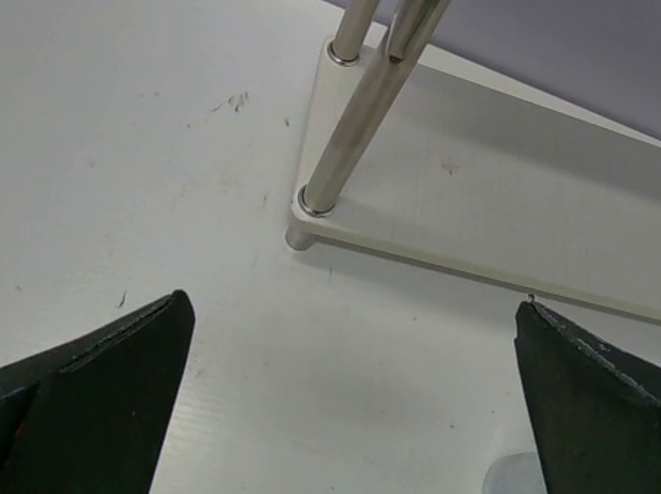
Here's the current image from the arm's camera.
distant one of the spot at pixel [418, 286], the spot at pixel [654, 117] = The spot at pixel [654, 117]
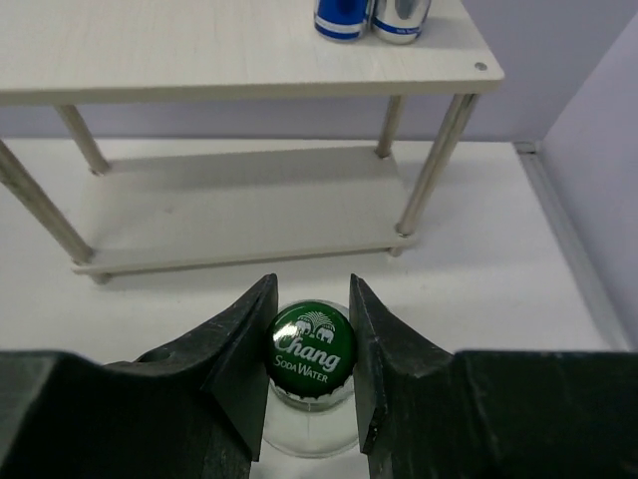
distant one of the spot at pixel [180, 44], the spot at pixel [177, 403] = The spot at pixel [180, 44]
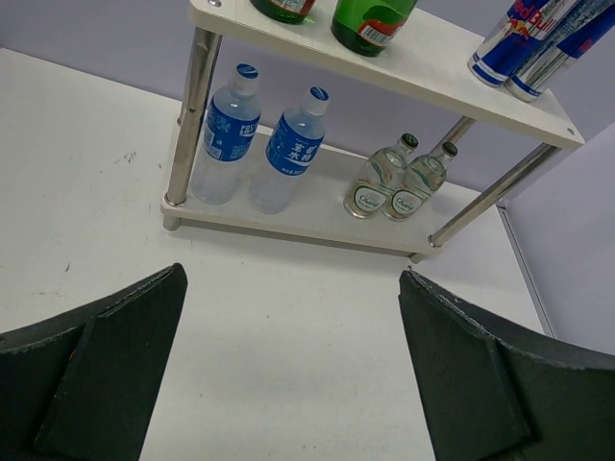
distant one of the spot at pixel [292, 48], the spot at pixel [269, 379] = The spot at pixel [269, 379]
